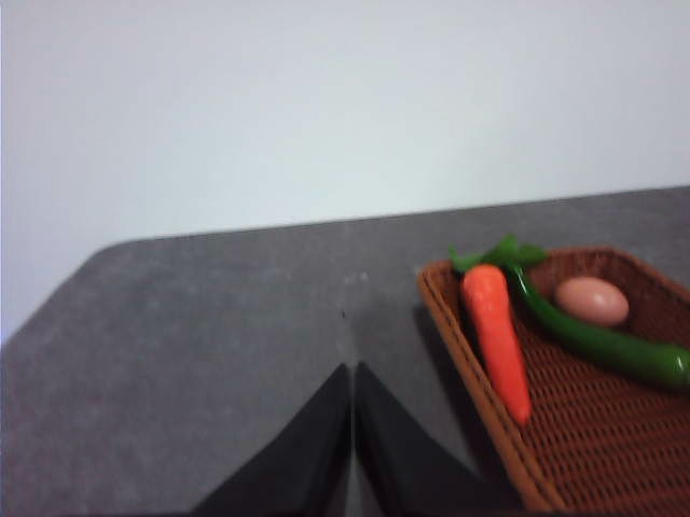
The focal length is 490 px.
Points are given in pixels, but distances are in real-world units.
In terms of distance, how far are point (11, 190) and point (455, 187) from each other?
644mm

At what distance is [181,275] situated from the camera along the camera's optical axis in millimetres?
629

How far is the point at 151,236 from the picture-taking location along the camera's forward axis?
0.745m

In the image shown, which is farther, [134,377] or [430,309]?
[134,377]

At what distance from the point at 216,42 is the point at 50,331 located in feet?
1.326

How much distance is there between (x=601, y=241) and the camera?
0.622 metres

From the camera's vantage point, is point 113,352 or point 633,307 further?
point 113,352

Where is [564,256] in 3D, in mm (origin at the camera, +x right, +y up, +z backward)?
(197, 2, -459)

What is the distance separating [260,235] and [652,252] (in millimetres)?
520

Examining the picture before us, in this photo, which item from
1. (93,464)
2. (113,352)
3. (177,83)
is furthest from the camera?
(177,83)

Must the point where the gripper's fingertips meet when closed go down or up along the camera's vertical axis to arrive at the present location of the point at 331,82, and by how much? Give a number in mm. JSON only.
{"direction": "up", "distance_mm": 275}

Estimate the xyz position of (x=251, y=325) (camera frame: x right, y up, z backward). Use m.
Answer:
(-0.104, -0.069, -0.502)

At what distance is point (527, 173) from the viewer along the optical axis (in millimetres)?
772

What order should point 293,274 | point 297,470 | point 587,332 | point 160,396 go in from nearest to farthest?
point 297,470 → point 587,332 → point 160,396 → point 293,274

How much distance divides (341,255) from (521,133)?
34.2 cm

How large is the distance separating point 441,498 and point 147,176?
2.368ft

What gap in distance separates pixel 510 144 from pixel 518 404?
521 millimetres

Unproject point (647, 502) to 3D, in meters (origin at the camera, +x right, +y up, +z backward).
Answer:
(0.166, -0.137, -0.276)

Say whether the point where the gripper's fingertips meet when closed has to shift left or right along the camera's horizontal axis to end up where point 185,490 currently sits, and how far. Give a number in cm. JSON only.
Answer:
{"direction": "left", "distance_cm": 11.1}

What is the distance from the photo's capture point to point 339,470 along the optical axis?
98 mm

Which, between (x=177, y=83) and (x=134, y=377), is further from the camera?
(x=177, y=83)

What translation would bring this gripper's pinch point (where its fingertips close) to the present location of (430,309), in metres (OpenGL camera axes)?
(0.060, -0.011, -0.265)

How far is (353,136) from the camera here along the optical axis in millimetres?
714

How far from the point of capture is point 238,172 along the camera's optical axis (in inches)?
28.31

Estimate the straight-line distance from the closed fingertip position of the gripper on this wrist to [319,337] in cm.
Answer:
35.5

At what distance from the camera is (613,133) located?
75.7cm

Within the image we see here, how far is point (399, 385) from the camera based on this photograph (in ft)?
1.314
